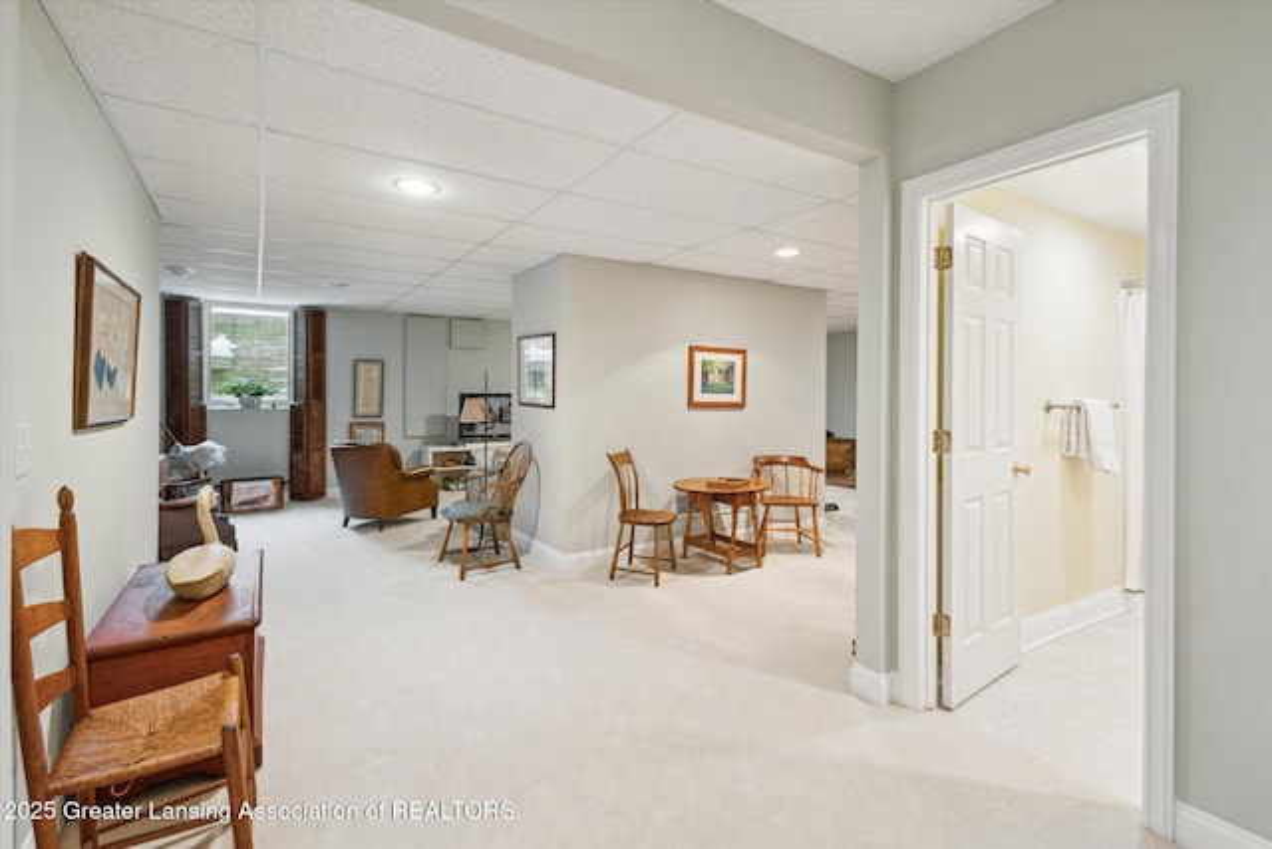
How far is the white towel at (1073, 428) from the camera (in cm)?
335.4
